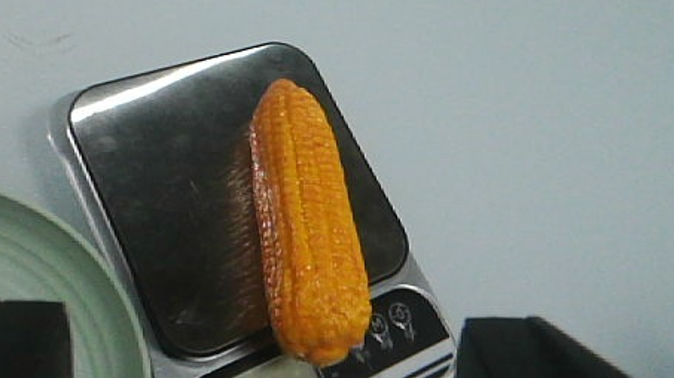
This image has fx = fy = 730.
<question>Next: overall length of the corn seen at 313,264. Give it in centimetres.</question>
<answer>Approximately 13.0 cm.</answer>
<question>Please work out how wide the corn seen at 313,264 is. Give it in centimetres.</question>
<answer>About 4.0 cm across.</answer>
